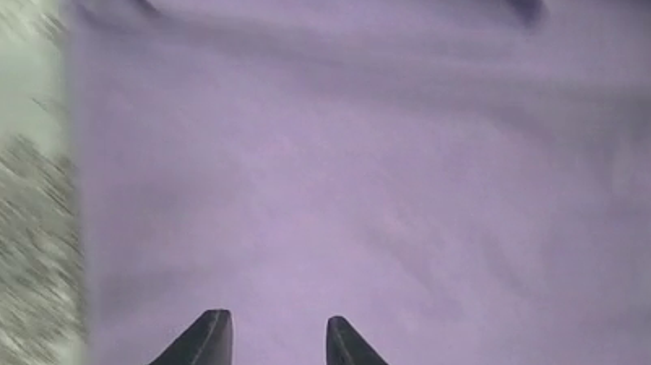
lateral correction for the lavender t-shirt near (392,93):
right
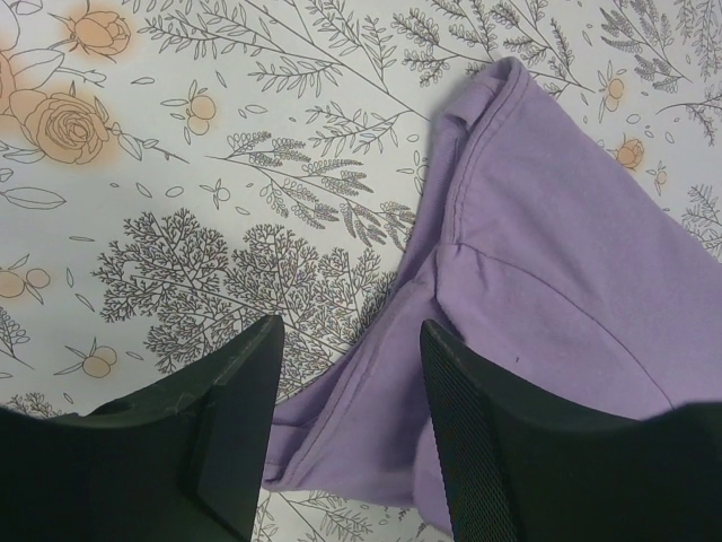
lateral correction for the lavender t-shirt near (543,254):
right
